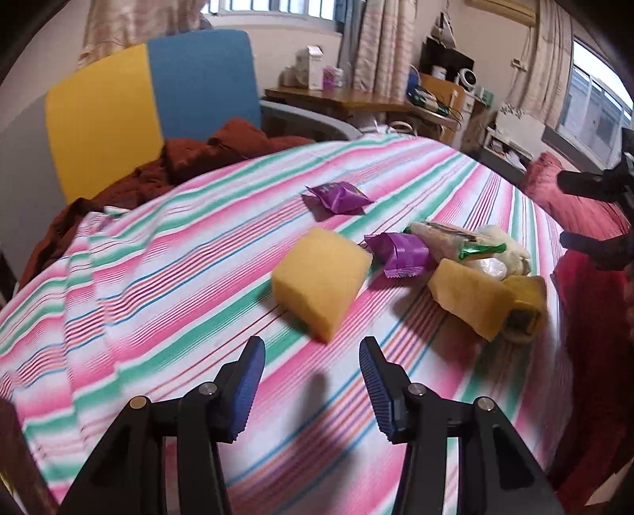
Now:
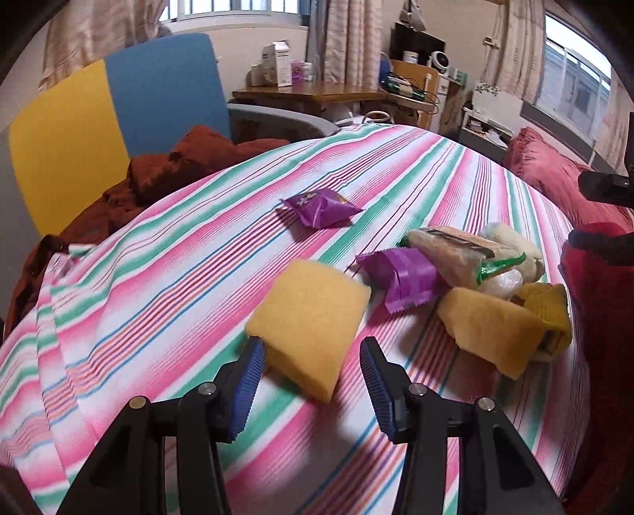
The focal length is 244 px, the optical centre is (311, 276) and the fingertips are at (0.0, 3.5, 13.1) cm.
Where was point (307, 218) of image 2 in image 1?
[327, 203]
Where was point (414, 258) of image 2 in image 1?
[412, 241]
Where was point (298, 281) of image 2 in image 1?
[317, 242]
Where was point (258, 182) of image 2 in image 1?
[288, 172]
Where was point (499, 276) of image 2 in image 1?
[482, 261]
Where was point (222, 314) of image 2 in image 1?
[252, 267]
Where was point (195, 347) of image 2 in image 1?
[225, 289]
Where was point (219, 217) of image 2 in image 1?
[252, 196]
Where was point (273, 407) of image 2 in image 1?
[282, 343]
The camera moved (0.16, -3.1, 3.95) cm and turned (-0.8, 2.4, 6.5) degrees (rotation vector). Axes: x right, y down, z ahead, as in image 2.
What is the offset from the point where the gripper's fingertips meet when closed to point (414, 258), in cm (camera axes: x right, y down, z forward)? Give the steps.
Match in image 1: (412, 241)
Lens distortion: too large to triangulate
Estimated depth ≈ 16.5 cm
Right of the camera ≈ 7.4 cm
Down from the camera ≈ -1.3 cm
From the fingertips = (right, down, depth) - fingertips = (7.4, -1.3, 16.5) - (0.0, 3.5, 13.1) = (7.4, -4.8, 3.4) cm
Would the fingertips close on that exact spot? no
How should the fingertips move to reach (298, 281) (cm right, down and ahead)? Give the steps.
Match in image 1: (317, 242)
Lens distortion: small
Without the rotation = (317, 242) rotated by (0.8, -2.4, -6.5) degrees = (303, 239)
Shift in y = 239 - 281 = -42 px
Pixels from centre = 239 - 276 = -37 px
Depth = (focal length · move down - pixels from centre · move ahead) / shift = (244 · (-3.1) - (-37) · 3.95) / (-42) = (-756.4 - (-146.15)) / (-42) = -610.25 / (-42) = 14.5 cm
Right of the camera = (x - centre x) · depth / focal length = (298 - 311) · 14.5 / 244 = -0.8 cm
Down from the camera = (y - centre y) · depth / focal length = (281 - 276) · 14.5 / 244 = 0.3 cm
From the fingertips = (right, down, depth) - fingertips = (-0.8, 0.3, 14.5) - (0.0, 3.5, 13.1) = (-0.8, -3.2, 1.4) cm
Would the fingertips close on that exact spot? no
